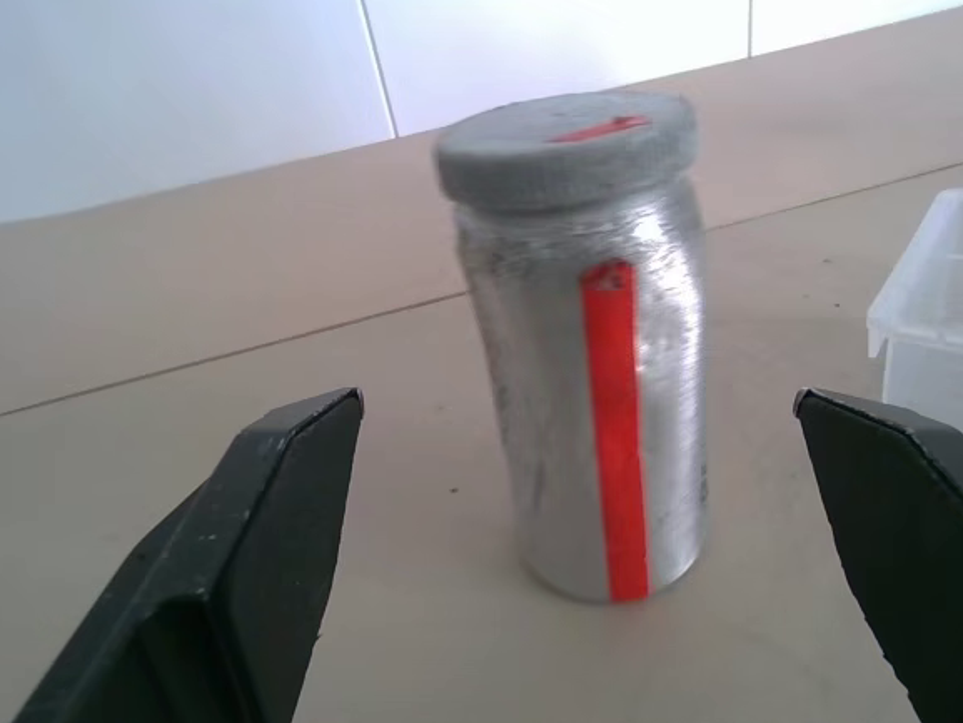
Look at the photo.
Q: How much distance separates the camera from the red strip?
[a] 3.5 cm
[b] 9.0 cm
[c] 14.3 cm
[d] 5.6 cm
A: c
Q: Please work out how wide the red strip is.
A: 1.0 cm.
